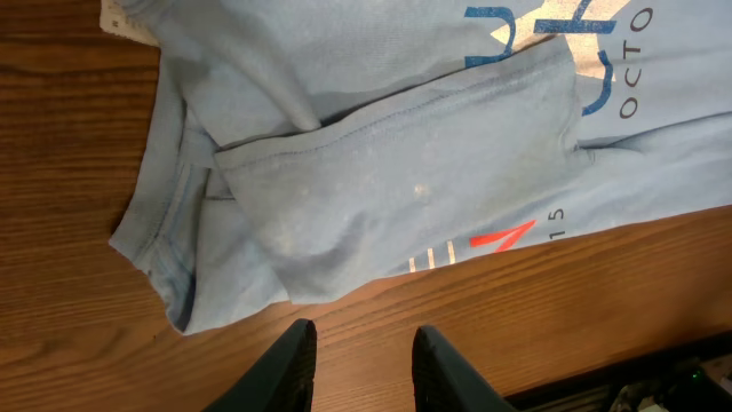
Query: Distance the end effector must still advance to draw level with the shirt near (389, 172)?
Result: 122 millimeters from the fingertips.
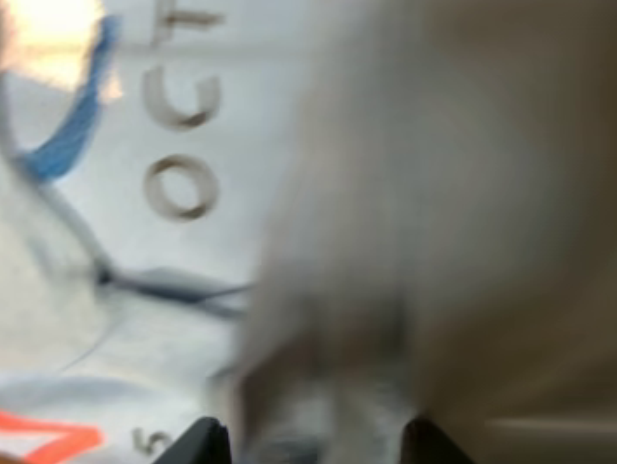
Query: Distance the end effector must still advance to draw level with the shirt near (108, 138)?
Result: 49 millimeters from the fingertips.
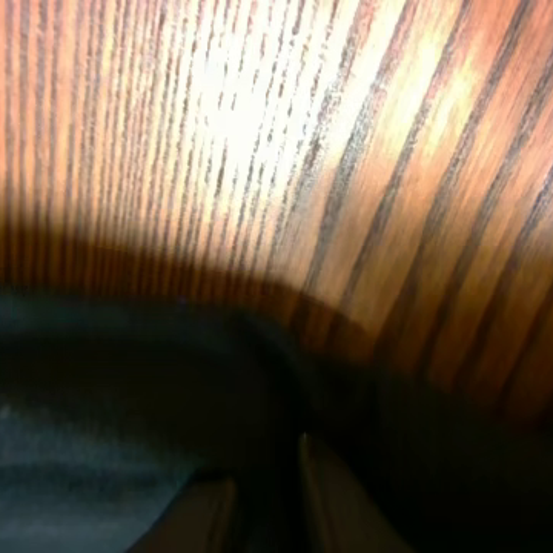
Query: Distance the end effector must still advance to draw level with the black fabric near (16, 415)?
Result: 20 millimeters from the fingertips.
